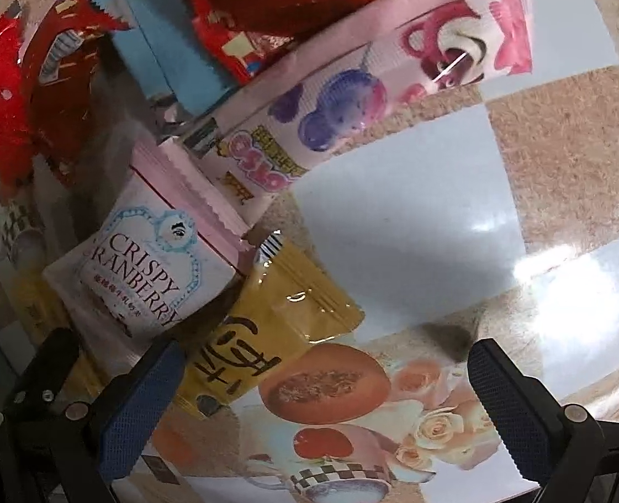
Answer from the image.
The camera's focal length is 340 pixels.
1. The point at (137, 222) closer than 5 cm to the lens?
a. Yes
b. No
b.
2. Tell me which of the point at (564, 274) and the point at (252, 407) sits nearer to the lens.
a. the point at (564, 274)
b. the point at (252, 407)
a.
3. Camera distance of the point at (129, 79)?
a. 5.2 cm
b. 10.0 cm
b.
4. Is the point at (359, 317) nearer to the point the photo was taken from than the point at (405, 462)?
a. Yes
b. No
a.
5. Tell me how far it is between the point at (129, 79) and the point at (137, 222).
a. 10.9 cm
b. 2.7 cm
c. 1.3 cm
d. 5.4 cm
d.
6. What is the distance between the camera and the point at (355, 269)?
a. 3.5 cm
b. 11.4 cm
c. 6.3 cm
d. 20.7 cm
b.
